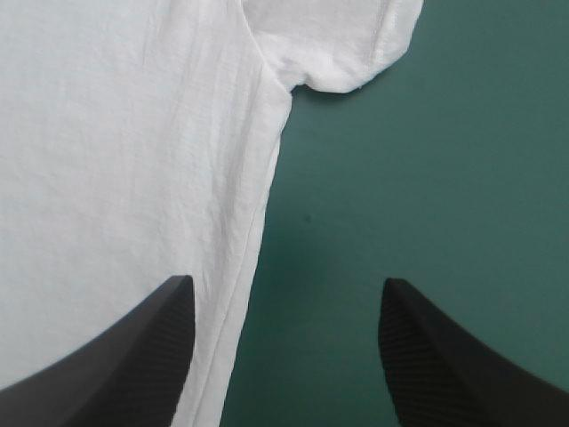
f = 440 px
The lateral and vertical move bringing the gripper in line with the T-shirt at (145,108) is 79 millimeters to the left and 30 millimeters up.
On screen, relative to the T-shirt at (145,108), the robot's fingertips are lower.
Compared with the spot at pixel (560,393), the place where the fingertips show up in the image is higher.
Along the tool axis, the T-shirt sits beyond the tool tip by 143 millimeters.
